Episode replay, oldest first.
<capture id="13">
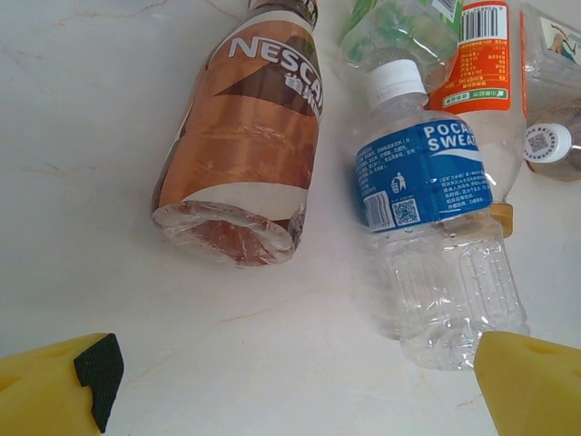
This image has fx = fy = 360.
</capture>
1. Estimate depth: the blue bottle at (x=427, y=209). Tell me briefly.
About 16.9 cm from the camera.
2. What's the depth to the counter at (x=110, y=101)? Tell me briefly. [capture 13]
Somewhere near 15.8 cm.
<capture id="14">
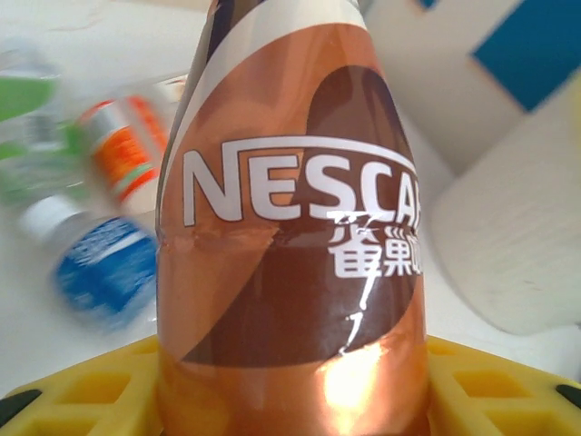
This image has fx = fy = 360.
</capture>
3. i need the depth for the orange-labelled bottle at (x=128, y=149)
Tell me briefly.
The orange-labelled bottle at (x=128, y=149) sits about 26.1 cm away.
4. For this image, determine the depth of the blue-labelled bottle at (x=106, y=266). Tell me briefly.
Somewhere near 20.3 cm.
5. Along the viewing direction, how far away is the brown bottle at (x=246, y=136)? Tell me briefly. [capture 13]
I'd say 12.0 cm.
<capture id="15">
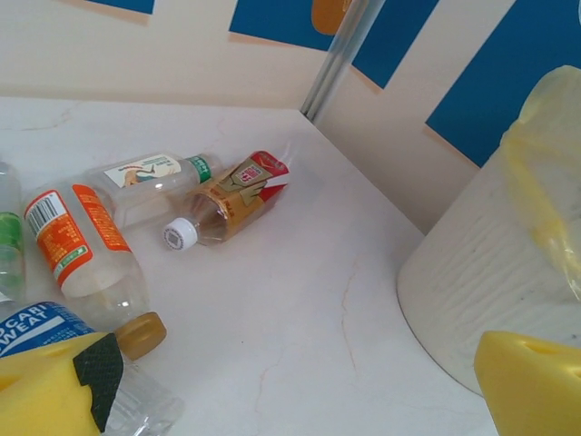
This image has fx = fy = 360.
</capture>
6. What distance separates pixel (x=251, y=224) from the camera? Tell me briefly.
Roughly 45.2 cm.
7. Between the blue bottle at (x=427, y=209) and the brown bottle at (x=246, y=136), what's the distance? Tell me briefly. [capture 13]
About 9.6 cm, straight-line.
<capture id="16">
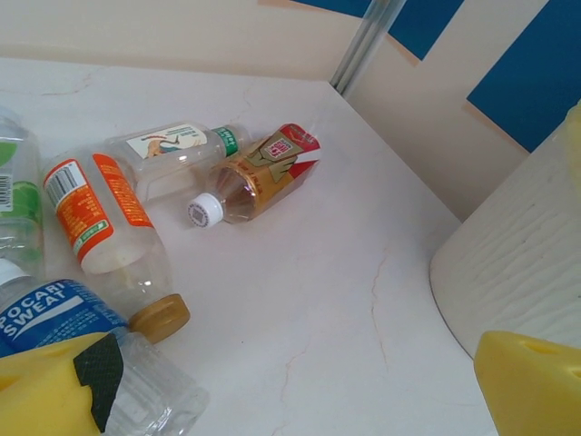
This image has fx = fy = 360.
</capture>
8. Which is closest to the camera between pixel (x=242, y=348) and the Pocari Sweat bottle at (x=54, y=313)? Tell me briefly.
The closer one is the Pocari Sweat bottle at (x=54, y=313).
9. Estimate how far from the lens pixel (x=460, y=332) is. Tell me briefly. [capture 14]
Looks like 40.1 cm.
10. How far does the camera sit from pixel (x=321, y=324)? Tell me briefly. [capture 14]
Estimated at 5.4 cm.
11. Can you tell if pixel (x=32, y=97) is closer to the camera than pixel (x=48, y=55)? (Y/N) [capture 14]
Y
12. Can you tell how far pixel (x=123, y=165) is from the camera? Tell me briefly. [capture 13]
15.6 cm from the camera.
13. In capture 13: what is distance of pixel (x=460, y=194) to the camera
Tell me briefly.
Roughly 16.8 cm from the viewpoint.
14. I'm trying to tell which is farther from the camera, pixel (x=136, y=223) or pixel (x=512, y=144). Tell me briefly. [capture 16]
The farther one is pixel (x=512, y=144).
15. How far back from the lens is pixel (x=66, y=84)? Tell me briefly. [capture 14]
Close to 33.4 cm.
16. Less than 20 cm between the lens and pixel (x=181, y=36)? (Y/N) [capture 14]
N
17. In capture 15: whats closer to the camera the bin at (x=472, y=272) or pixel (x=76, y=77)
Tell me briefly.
The bin at (x=472, y=272) is closest.
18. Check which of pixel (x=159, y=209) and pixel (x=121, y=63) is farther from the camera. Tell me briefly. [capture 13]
Pixel (x=121, y=63), I'd say.
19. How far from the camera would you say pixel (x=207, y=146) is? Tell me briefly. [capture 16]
The depth is 35.4 cm.
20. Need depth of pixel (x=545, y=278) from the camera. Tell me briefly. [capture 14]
34.9 cm or so.
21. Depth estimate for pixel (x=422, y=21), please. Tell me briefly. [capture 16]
About 63.3 cm from the camera.
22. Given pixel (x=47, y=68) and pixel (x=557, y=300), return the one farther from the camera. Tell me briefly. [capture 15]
Farther: pixel (x=47, y=68)
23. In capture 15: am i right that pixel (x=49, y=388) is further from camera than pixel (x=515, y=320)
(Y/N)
N
